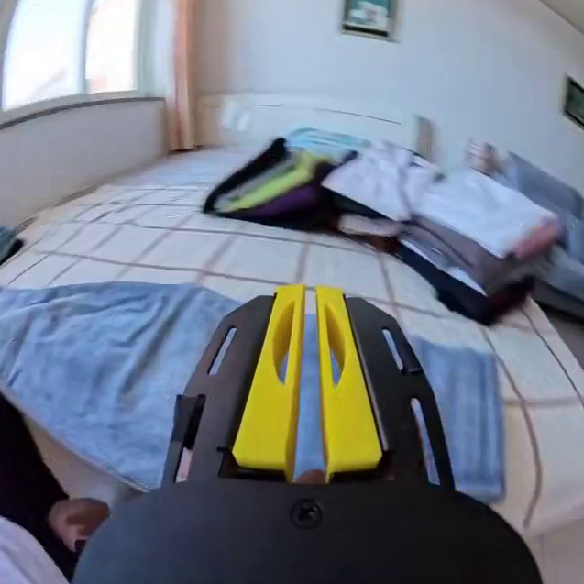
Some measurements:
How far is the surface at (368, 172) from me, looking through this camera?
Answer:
About 25.0 inches
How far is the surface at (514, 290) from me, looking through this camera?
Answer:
About 16.4 inches
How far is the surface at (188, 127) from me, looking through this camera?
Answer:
About 67.0 inches
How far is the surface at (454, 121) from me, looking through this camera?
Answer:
About 59.4 inches
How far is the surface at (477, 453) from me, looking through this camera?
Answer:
About 7.9 inches
